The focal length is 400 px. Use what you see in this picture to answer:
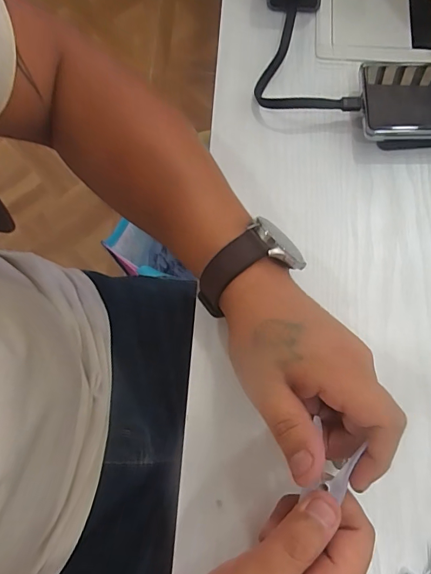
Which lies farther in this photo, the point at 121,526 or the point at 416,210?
the point at 121,526

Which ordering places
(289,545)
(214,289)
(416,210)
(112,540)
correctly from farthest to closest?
(112,540), (416,210), (214,289), (289,545)

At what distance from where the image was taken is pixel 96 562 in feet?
1.336

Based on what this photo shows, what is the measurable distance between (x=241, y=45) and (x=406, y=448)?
1.263 ft

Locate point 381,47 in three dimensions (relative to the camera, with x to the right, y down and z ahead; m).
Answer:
(0.163, -0.223, 0.378)

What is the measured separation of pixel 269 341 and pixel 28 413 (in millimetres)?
198

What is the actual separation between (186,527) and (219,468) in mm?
44

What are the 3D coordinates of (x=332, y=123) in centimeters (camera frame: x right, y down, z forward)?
(11.2, -14.4, 36.4)

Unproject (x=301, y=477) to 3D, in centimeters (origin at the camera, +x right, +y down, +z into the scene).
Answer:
(4.7, 10.0, 19.6)

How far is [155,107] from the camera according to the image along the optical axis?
11.89 inches

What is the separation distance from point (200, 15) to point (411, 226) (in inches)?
48.53

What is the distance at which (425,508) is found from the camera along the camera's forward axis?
0.819 feet

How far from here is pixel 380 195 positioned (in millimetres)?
343

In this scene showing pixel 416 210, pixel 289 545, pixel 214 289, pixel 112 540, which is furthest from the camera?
pixel 112 540

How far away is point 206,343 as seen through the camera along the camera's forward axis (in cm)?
32.1

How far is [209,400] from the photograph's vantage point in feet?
1.002

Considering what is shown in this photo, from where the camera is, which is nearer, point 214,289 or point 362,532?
point 362,532

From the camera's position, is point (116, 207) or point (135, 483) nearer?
point (116, 207)

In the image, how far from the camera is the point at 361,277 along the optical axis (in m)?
0.321

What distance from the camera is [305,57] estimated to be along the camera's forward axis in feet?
1.282

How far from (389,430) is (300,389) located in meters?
0.054

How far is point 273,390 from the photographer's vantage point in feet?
0.729

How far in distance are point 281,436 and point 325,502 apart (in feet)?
0.140
